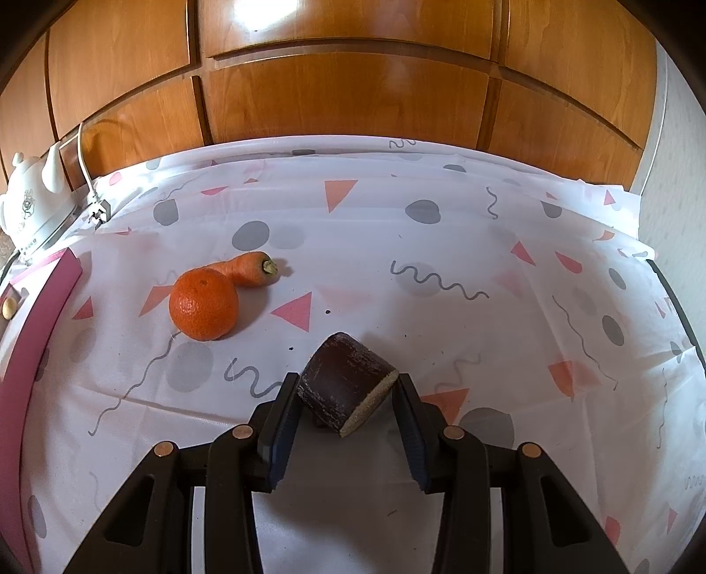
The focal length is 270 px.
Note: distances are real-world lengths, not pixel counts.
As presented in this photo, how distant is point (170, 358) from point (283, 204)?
14.5 cm

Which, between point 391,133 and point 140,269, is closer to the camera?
point 140,269

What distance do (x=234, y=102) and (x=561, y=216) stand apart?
405mm

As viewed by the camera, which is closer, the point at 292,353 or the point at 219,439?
the point at 219,439

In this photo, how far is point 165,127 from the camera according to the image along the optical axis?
0.266m

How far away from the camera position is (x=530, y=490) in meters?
0.046

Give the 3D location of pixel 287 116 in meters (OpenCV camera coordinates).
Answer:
(-0.075, -0.247, 0.281)

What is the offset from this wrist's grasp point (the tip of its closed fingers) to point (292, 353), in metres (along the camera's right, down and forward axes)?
(-0.028, -0.014, 0.005)

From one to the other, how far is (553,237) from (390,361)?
21.6cm

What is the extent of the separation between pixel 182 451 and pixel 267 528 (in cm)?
4.8

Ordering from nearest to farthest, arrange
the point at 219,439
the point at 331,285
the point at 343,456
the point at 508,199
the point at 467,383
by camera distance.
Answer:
the point at 219,439
the point at 343,456
the point at 467,383
the point at 331,285
the point at 508,199

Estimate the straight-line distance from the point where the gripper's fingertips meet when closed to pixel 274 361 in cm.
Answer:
3.8

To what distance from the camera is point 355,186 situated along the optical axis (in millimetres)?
197

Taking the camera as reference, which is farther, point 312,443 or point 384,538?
point 312,443

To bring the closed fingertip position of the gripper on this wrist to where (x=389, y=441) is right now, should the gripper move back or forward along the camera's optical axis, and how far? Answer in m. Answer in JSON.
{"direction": "back", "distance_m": 0.024}

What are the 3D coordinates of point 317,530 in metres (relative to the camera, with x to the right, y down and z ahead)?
(-0.011, 0.086, 0.079)

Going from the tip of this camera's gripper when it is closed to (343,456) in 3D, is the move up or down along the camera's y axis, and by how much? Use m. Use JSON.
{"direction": "down", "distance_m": 0.025}

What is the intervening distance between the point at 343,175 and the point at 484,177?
0.552ft

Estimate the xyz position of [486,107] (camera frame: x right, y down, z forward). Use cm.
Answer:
(18.4, -26.4, 24.9)

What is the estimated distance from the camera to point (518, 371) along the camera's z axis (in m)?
0.124

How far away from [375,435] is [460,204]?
0.192m

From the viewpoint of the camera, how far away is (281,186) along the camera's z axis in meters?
0.201

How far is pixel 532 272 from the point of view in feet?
0.579

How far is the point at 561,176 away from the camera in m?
0.300

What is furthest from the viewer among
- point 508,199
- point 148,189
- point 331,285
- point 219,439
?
point 148,189

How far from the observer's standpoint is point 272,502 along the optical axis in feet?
0.282

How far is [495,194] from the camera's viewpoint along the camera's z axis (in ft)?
0.645
